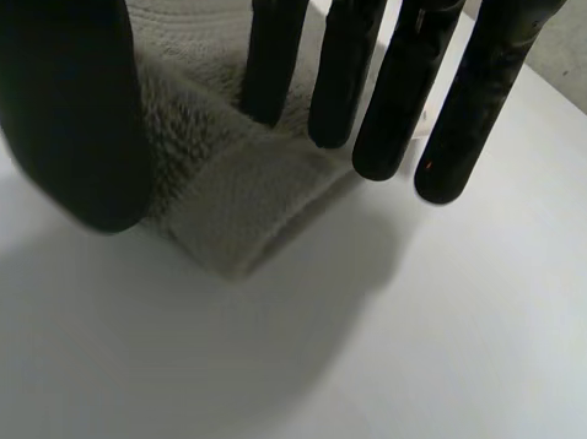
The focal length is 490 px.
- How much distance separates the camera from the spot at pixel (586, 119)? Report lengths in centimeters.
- 52.1 cm
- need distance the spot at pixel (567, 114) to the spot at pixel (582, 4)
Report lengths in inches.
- 4.7 in
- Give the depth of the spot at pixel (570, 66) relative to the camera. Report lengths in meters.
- 0.532 m
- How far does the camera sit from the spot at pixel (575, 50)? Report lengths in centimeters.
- 52.5 cm
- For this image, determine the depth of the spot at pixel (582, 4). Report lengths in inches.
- 19.9 in
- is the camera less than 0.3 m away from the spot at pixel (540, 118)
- No
